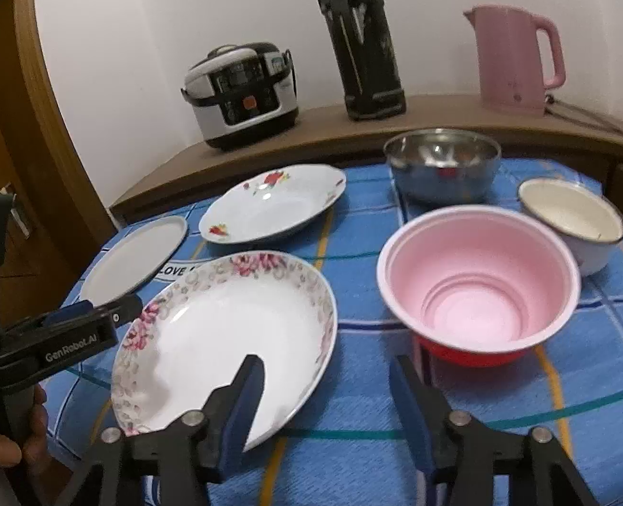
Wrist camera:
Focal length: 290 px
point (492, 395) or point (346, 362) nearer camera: point (492, 395)
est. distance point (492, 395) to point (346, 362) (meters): 0.090
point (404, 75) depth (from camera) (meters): 0.654
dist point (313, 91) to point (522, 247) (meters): 0.736
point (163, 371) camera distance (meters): 0.189
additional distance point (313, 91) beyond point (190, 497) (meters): 0.684
